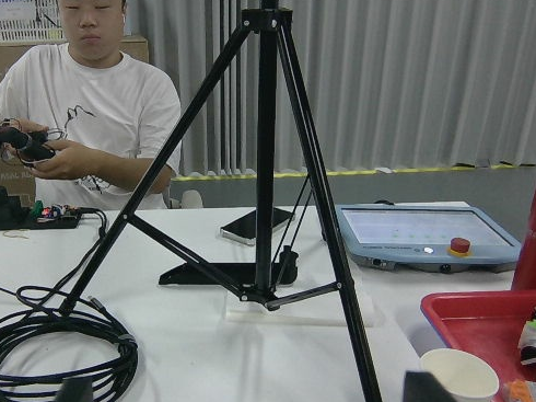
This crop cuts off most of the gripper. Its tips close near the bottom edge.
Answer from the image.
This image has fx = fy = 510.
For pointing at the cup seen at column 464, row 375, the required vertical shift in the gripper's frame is down.
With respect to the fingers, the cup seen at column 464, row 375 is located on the right.
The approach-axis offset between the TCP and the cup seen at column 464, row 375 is 0.330 meters.
